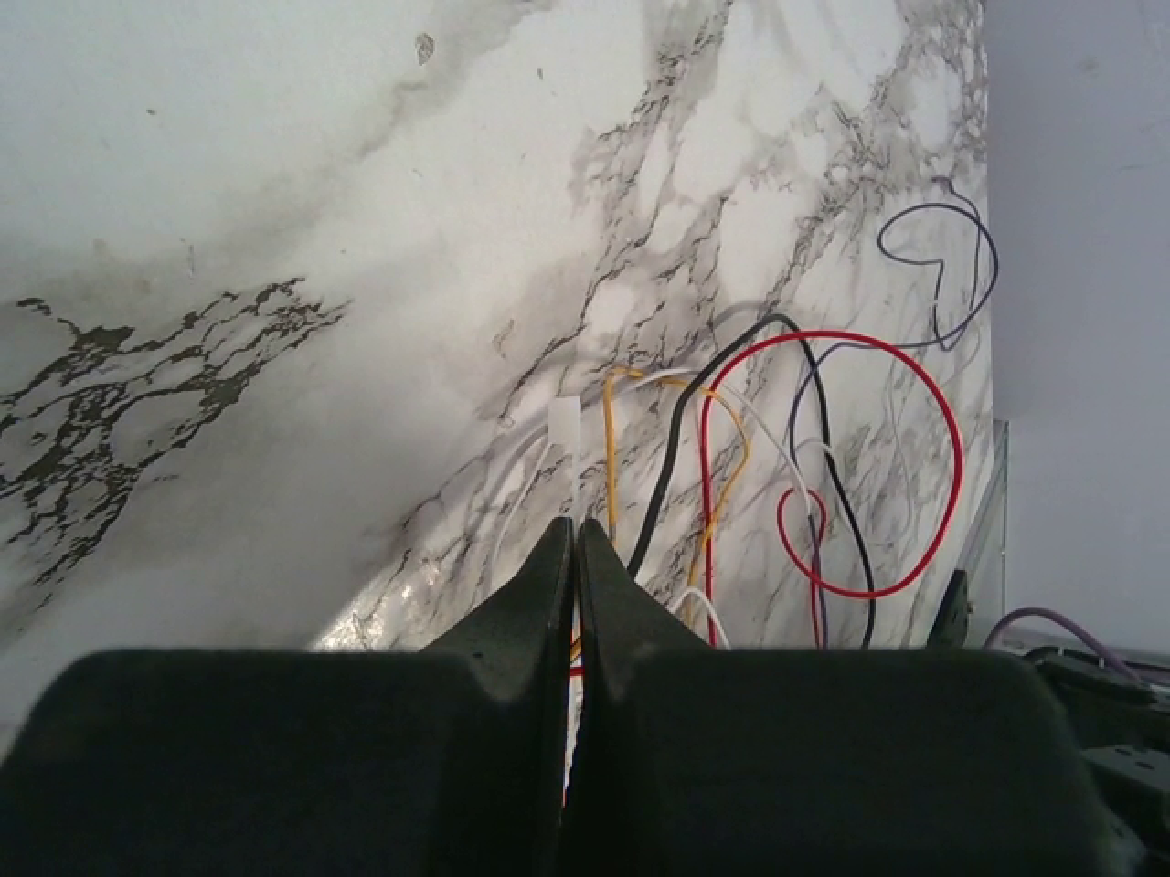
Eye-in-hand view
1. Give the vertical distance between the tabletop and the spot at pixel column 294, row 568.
Relative to the tabletop, the height of the spot at pixel column 294, row 568 is 0.0 in.
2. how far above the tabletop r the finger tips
The fingertips are 0.8 in off the tabletop.
